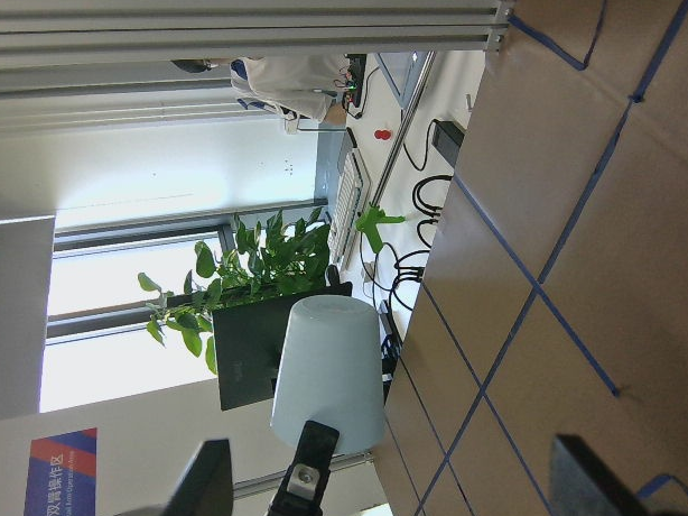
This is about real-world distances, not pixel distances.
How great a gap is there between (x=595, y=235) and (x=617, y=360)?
5.18 inches

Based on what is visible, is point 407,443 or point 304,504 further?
point 407,443

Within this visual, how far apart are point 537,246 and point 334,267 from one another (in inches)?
45.70

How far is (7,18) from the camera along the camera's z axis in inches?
18.08

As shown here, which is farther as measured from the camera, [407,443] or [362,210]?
[362,210]

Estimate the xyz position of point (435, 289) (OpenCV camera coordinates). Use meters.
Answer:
(0.160, 0.056, 0.914)

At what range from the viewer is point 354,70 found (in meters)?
1.31

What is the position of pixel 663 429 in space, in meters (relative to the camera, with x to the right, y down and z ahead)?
(0.305, 0.163, 0.491)

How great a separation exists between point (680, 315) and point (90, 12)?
59.7cm

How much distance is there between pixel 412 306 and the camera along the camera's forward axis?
3.653ft

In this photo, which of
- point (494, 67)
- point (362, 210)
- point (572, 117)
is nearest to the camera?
point (572, 117)

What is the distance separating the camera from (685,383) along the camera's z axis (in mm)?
461

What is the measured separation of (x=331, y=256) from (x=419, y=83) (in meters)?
0.93

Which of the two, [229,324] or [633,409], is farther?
[229,324]

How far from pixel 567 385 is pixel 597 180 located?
0.25m

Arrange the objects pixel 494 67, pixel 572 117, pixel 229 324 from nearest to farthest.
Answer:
pixel 572 117 < pixel 494 67 < pixel 229 324

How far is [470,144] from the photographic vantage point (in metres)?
0.74

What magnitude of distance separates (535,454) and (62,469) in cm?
240.3

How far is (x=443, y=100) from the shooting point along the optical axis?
3.050 ft

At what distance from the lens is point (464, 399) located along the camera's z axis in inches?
34.37

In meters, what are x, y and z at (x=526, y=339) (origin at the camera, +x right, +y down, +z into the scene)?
(0.239, 0.107, 0.681)

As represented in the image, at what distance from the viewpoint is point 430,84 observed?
3.173ft

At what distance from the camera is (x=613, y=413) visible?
550 mm
